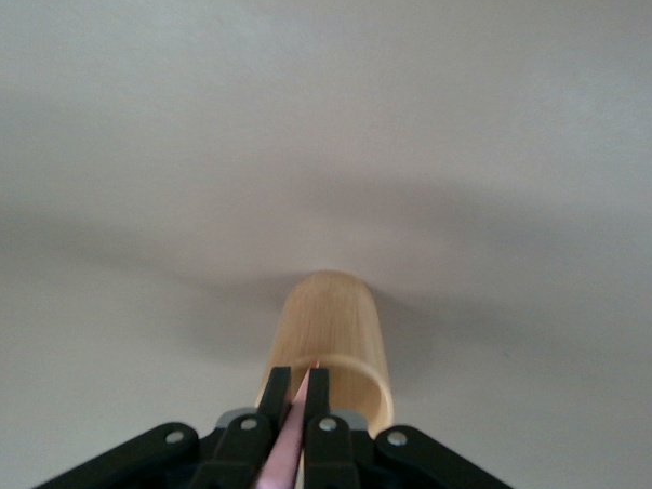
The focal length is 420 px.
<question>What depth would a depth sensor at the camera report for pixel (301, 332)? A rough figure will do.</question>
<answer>266 mm</answer>
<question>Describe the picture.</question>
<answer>A black gripper holds a slim pink object at the opening of a light wooden cup-like cylinder lying on a plain pale surface.</answer>
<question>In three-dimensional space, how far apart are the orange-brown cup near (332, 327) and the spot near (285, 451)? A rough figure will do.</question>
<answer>155 mm</answer>
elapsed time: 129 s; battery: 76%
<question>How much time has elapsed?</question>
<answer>The elapsed time is 129 s.</answer>
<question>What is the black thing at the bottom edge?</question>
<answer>It is a gripper with two black fingers.</answer>
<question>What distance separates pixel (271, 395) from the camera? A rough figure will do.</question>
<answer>137 mm</answer>
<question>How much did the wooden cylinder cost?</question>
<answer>I can't tell its price from the photo.</answer>
